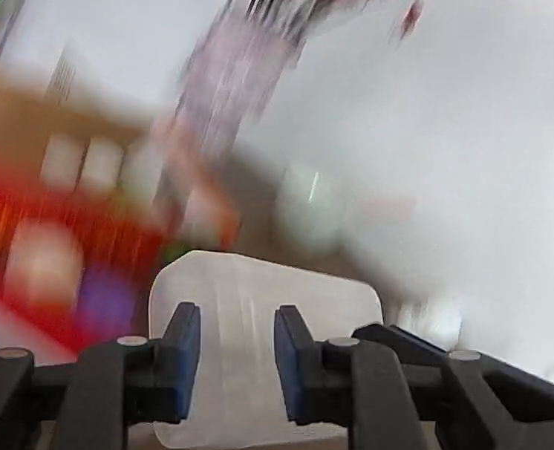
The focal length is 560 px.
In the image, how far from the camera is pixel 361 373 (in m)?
0.092

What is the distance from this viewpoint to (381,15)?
0.859 meters

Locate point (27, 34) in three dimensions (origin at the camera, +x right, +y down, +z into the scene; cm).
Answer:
(-92.1, -69.6, 181.8)

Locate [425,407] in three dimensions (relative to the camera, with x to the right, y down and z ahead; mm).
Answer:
(27, 33, 95)

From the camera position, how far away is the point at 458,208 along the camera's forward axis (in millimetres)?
758

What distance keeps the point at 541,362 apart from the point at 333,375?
26.51 inches

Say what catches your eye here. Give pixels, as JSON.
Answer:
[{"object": "translucent white plastic container", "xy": [244, 287]}]

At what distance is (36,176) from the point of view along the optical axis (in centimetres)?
50.5

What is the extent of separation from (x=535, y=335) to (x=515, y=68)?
366mm

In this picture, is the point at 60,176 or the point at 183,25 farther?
the point at 183,25

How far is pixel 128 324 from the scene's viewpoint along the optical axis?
1.229 ft

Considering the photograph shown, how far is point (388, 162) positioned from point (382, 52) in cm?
18.3

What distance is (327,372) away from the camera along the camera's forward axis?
0.104 meters

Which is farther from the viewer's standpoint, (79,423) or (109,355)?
(109,355)

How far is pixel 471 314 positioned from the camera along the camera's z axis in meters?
0.732

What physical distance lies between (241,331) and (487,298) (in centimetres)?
64.1

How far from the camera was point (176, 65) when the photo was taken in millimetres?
1219
